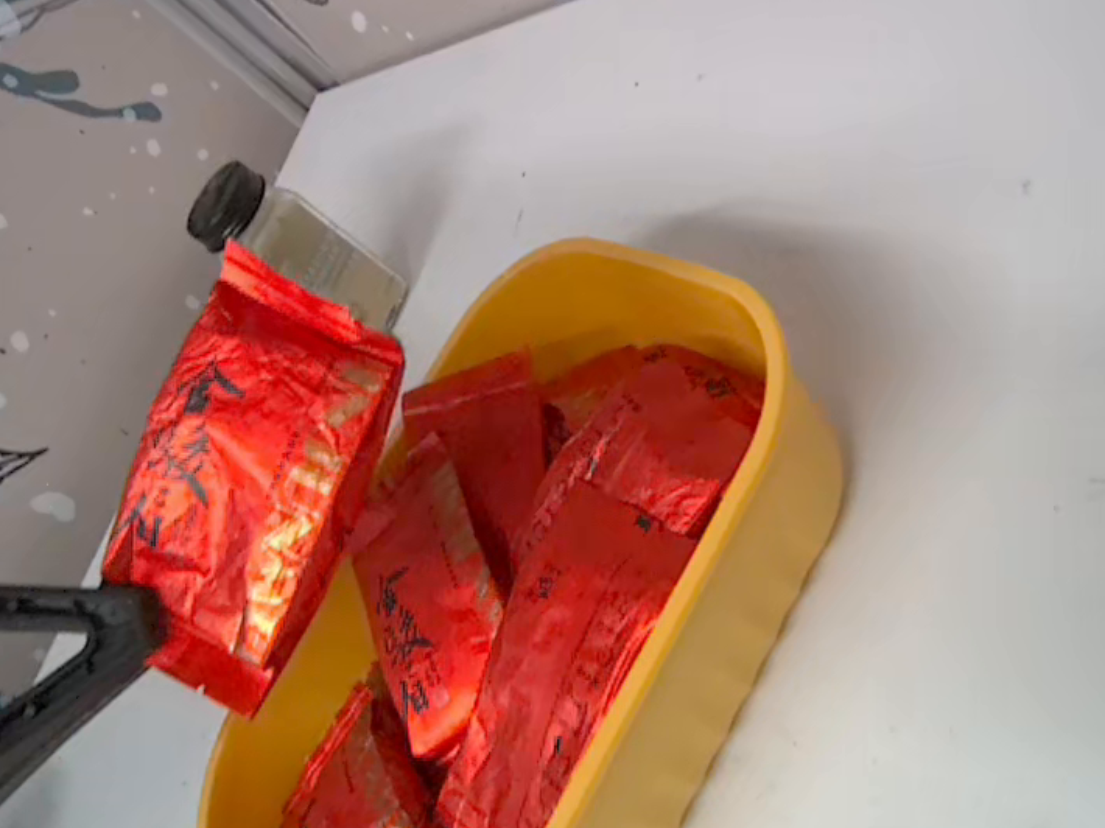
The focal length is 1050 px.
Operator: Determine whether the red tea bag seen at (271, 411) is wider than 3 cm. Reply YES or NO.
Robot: YES.
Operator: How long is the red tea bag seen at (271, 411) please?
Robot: 10.0 cm.
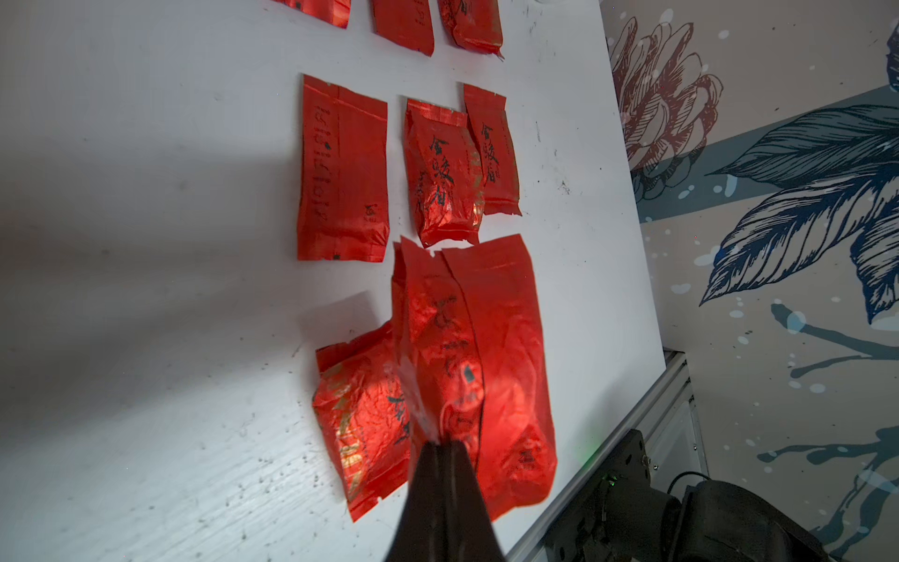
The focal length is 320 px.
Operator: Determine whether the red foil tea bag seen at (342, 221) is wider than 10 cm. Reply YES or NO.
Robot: NO.
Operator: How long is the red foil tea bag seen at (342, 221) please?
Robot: 10.4 cm.
